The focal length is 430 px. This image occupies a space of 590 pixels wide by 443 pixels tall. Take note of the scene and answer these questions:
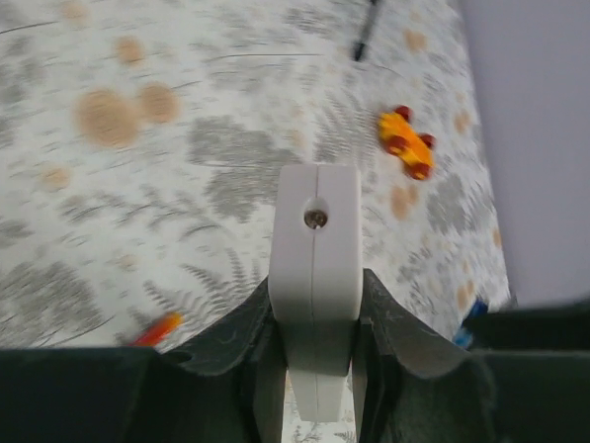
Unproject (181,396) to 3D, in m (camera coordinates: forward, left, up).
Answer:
(0.045, 0.012, -0.018)

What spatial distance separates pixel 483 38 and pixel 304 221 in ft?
2.87

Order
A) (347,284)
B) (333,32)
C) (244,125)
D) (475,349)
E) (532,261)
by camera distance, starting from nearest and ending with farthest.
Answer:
(347,284), (475,349), (244,125), (333,32), (532,261)

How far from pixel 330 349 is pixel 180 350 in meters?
0.04

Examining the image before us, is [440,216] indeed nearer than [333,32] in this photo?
No

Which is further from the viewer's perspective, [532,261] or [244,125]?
[532,261]

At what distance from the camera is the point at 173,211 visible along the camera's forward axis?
0.31 meters

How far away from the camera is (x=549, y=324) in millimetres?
267

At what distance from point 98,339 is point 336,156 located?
11.48 inches

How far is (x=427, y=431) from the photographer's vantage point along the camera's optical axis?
53 millimetres

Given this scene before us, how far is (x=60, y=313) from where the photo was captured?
0.26 meters

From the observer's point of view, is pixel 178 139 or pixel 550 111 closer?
pixel 178 139

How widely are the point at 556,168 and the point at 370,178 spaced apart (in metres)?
0.47

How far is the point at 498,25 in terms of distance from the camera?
782mm

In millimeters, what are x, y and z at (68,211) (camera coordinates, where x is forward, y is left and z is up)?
(265, 135, 6)

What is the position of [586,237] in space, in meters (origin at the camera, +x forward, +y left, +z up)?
(0.734, -0.537, -0.030)

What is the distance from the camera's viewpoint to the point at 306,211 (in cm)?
9.9

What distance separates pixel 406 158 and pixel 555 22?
449 millimetres

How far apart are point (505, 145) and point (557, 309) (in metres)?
0.62

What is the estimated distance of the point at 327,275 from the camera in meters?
0.09

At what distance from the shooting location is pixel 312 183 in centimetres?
10.1

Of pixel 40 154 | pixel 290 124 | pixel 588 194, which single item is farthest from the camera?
pixel 588 194

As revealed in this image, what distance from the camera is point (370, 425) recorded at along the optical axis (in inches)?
3.92
